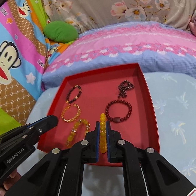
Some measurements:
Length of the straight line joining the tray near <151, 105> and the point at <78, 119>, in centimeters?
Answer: 17.2 centimeters
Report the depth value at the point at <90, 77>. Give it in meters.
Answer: 0.295 meters
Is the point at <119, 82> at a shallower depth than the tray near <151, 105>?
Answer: No
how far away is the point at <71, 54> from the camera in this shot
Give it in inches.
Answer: 19.0 inches
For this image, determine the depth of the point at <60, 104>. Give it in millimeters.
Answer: 269 millimeters
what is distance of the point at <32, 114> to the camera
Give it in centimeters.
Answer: 32.9 centimeters
